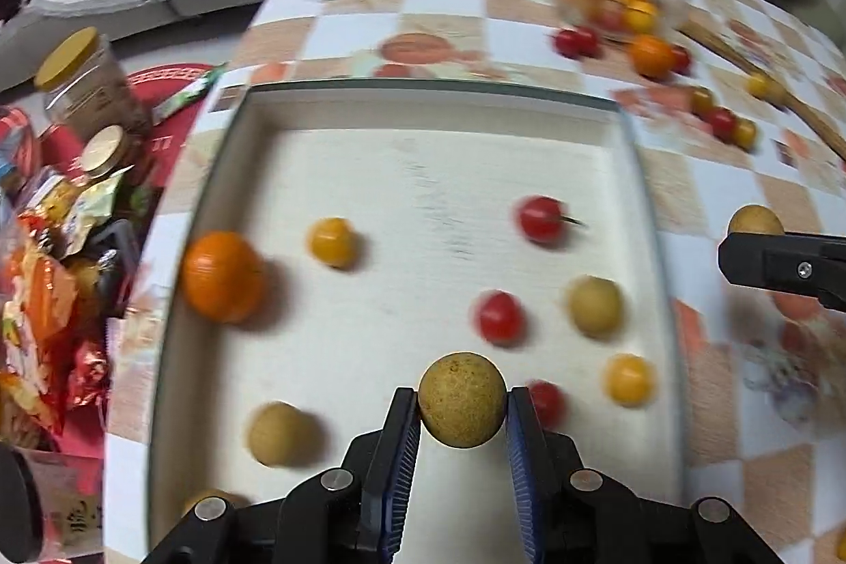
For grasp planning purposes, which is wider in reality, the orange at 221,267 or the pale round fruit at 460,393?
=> the orange
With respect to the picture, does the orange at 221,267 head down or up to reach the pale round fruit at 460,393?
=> down
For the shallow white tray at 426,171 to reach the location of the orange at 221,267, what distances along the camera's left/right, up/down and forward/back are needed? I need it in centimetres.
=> 7.7 centimeters to the left, 5.3 centimeters down, 6.5 centimeters back
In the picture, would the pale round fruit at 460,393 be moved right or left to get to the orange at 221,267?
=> left
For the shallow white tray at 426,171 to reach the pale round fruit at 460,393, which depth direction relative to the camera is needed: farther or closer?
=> closer
